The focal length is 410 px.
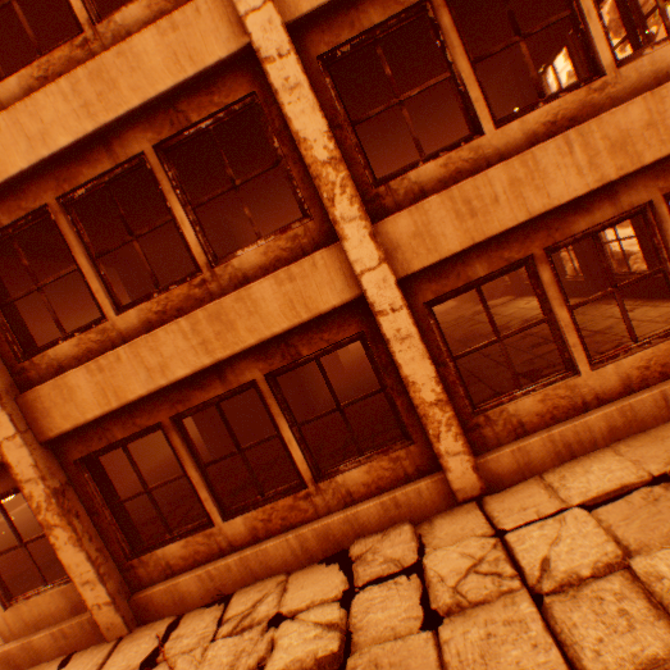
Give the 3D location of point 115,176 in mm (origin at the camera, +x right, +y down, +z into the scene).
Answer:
(-2651, -1915, 5076)

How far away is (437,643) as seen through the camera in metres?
3.18

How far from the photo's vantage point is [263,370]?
5134 mm

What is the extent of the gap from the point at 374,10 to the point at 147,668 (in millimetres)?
6802

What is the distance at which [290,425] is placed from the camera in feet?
17.1

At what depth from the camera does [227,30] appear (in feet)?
15.2

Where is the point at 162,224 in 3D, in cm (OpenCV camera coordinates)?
(-212, -135, 512)

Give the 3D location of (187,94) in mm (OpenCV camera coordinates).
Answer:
(-1697, -2771, 4862)

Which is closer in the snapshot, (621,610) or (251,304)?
(621,610)

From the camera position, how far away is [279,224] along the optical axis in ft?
45.8

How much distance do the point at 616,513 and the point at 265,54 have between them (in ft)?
19.1

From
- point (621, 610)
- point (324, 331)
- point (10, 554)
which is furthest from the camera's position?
point (10, 554)

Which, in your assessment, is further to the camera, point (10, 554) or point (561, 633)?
point (10, 554)

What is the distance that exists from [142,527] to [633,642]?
831 centimetres

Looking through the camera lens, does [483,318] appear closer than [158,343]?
No

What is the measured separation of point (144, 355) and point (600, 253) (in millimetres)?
5589

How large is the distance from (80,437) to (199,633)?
2874 millimetres

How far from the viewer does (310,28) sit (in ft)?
15.4

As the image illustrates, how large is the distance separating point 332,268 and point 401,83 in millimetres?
5128

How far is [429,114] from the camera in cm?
1014

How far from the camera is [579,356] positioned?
15.8 ft

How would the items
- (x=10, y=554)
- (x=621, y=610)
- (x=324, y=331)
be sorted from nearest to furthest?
(x=621, y=610) < (x=324, y=331) < (x=10, y=554)

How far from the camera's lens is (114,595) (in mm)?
5326
